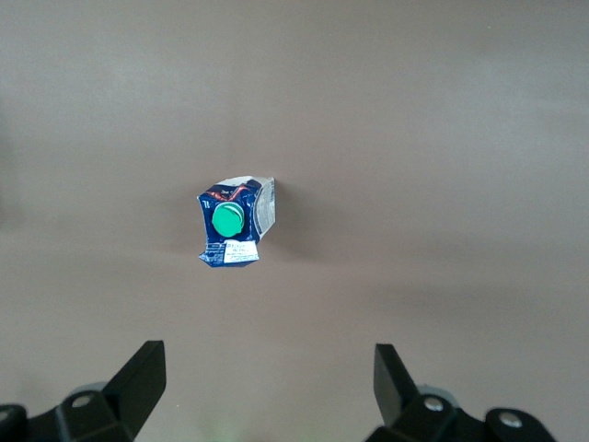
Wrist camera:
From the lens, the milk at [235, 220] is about 35.5 cm away.
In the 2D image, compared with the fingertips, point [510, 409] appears lower.
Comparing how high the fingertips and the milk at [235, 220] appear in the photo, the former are lower.
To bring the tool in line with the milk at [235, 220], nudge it left.
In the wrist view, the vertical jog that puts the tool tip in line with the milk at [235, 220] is 3.9 cm up.
